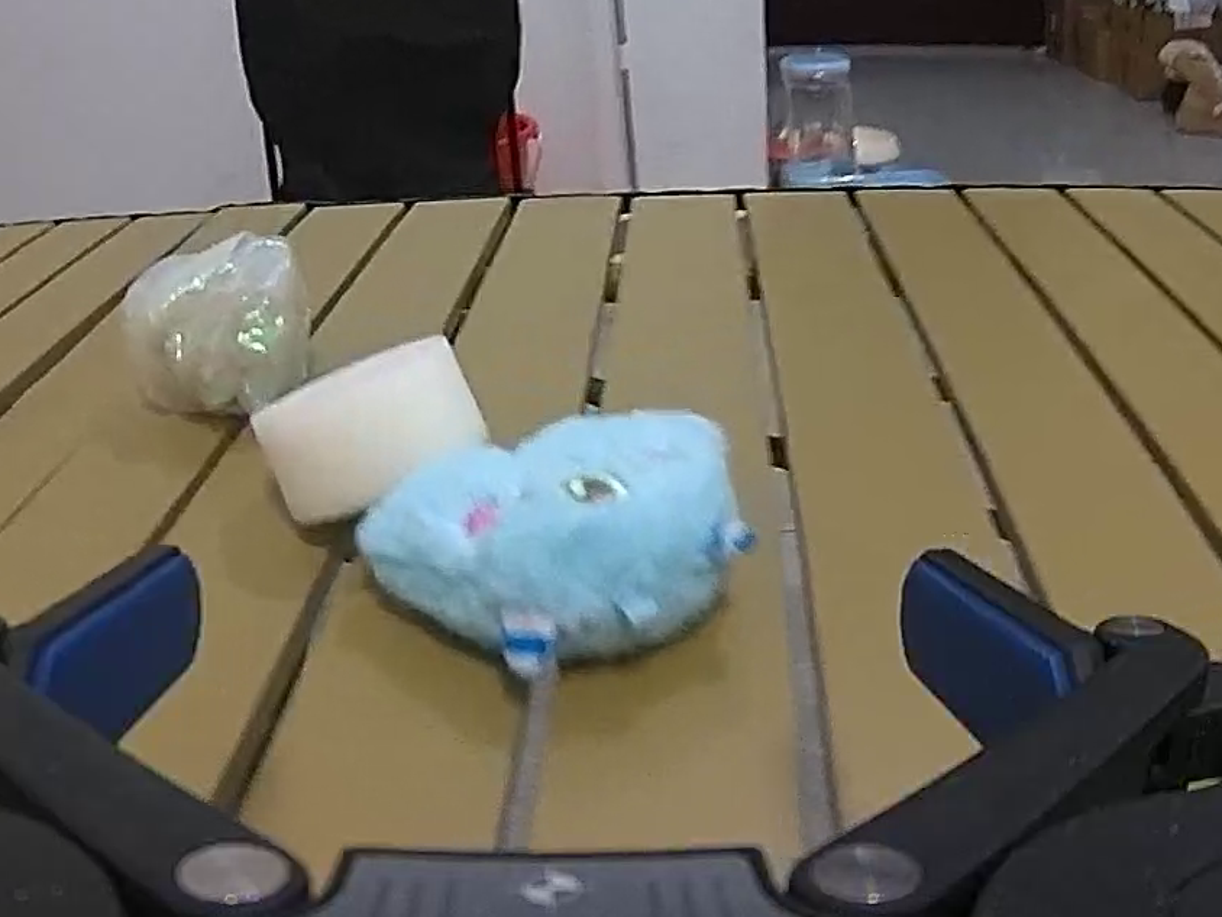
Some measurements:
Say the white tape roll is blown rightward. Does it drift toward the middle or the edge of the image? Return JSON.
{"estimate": "the middle"}
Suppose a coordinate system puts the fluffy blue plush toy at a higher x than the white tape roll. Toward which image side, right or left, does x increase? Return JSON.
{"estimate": "right"}
